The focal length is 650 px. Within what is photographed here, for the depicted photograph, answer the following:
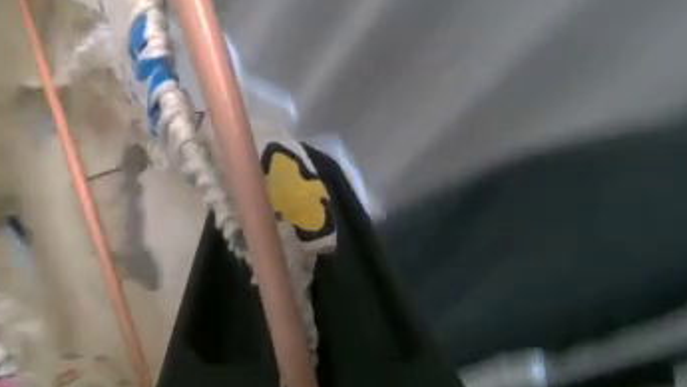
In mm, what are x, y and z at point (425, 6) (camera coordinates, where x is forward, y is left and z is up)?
(1170, -138, 330)

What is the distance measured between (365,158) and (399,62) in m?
0.267

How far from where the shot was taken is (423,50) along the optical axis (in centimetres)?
122.6

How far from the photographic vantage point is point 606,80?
3.552ft

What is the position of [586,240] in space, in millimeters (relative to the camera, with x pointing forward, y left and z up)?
(525, -179, -35)

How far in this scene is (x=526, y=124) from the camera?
3.932 feet

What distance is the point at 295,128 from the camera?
4.921 feet

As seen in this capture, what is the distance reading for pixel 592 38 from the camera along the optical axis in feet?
3.466

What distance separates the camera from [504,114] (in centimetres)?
120.8

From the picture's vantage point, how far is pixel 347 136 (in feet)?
4.805

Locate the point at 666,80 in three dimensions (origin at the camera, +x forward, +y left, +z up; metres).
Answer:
(1.038, -0.467, 0.167)

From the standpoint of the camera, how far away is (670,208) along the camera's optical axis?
508 mm

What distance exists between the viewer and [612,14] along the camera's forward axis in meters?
1.021
